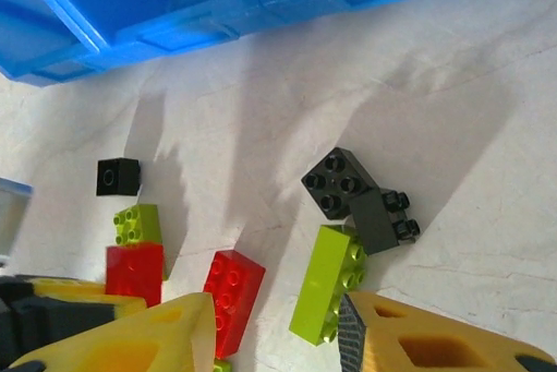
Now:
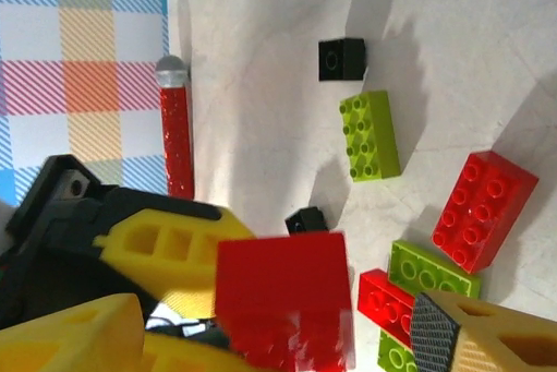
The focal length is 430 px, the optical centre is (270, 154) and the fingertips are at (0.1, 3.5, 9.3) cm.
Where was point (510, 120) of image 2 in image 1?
[245, 225]
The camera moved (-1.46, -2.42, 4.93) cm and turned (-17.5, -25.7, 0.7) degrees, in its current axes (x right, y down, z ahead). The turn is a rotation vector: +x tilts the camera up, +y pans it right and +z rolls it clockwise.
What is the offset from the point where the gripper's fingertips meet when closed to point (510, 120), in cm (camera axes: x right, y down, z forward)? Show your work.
Same point in image 1: (245, 225)
Lens distortion: small
With the camera's turn undone = (245, 225) rotated by (17.5, 25.7, -0.7) degrees = (448, 90)
Disparity in x = 448 − 510 = -62 px
Pixels from centre = 448 − 270 = 178 px
Depth = (focal length × move right − pixels from centre × move ahead) / disparity = (430 × (-1.46) − 178 × 4.93) / (-62) = (-627.8 − 877.54) / (-62) = -1505.34 / (-62) = 24.3 cm
Right of the camera ≈ 13.7 cm
Down from the camera ≈ -1.9 cm
Offset = (right, down, depth) − fingertips = (13.7, -1.9, 24.3) − (0.1, 3.5, 9.3) = (13.6, -5.4, 15.0) cm
Is that point where the fingertips would close? no
